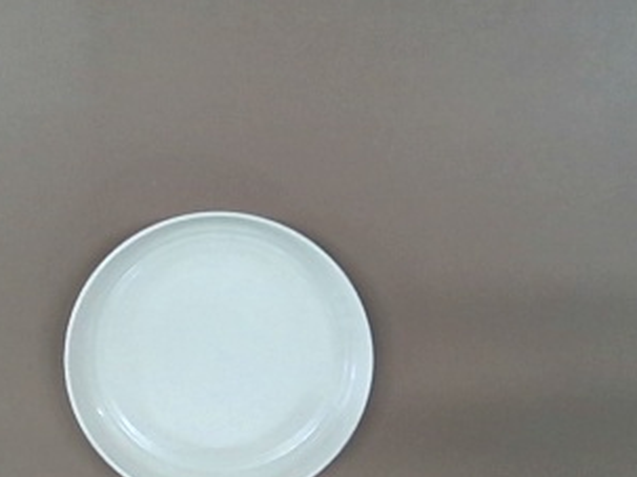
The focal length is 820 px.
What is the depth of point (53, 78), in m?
0.507
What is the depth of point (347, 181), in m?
0.525
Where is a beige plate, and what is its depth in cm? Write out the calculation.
Position in the image: (221, 362)
Edges: (64, 360), (375, 360)
Span in pixels = 375 - 64 = 311 px
Actual span ≈ 20.0 cm
Distance = focal length · actual span / span in pixels = 820 · 20.0 / 311 = 52.7 cm
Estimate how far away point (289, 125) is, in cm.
51.7
